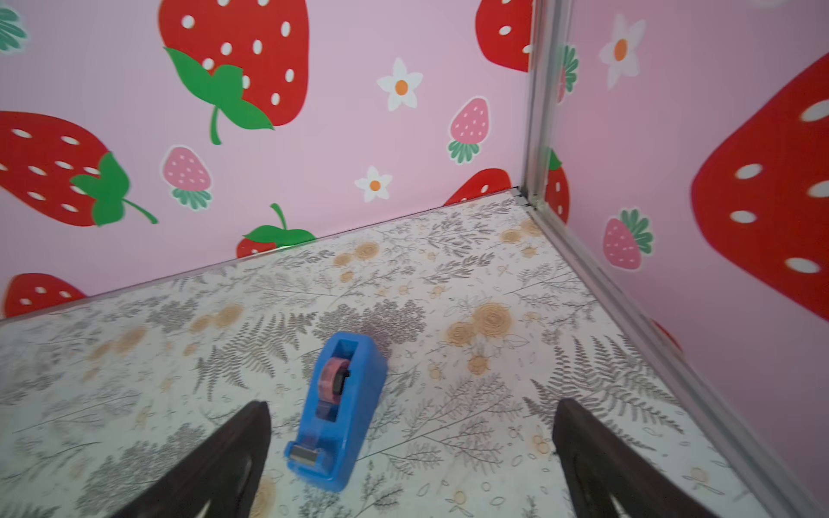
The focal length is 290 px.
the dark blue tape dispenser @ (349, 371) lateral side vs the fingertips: left
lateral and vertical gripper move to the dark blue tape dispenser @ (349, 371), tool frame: left by 0.058 m, then down by 0.125 m
